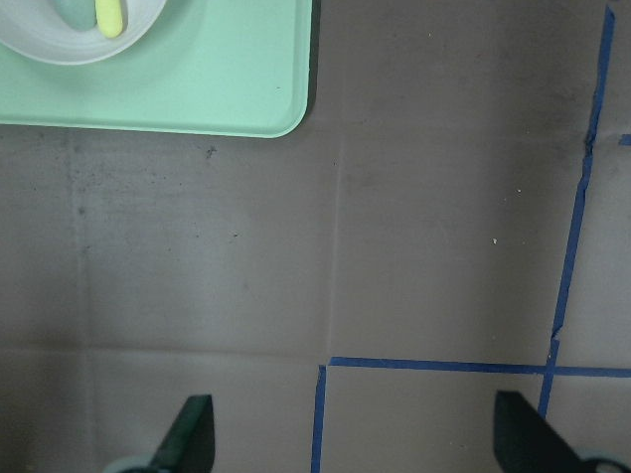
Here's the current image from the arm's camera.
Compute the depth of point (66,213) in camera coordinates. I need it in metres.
0.440 m.
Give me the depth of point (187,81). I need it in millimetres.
413 mm.
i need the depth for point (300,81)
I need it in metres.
0.412 m.
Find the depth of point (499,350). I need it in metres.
0.470 m.
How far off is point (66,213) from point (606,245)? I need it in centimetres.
52.1 cm.
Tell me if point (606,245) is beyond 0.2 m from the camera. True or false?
True.
